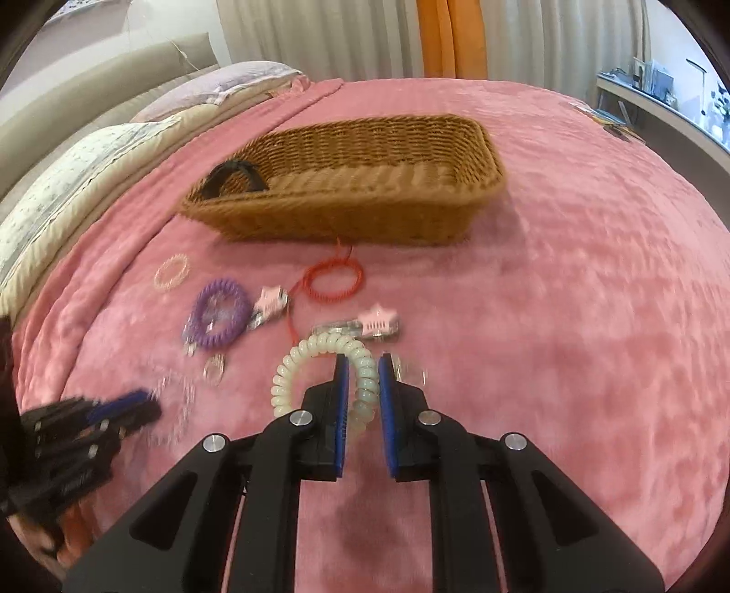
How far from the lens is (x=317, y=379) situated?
0.151 m

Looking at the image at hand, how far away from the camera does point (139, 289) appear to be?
9.37 inches

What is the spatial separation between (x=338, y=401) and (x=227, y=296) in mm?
158

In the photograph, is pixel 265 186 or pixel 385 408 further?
pixel 265 186

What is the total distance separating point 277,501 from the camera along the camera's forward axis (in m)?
0.047

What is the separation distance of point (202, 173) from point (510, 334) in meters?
0.511

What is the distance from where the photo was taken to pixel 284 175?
332 millimetres

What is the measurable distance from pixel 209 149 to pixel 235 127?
16.5 cm

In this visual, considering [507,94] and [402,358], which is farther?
[507,94]

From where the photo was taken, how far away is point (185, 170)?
45.5cm

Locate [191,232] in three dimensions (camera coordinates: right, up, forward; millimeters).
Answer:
(-211, 78, 292)

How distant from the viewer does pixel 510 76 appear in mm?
1222

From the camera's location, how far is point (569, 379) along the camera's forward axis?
0.402 feet

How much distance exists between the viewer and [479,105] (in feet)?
1.726

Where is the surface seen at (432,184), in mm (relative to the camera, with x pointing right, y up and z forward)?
(67, 110, 255)

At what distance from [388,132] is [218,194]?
20.1 centimetres

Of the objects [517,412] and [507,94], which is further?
[507,94]

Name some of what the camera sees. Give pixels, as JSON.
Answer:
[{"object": "cream spiral hair tie", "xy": [315, 351]}, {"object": "purple spiral tie", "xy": [219, 314]}, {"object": "red cord bracelet", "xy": [332, 278]}, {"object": "wicker basket", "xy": [356, 182]}]
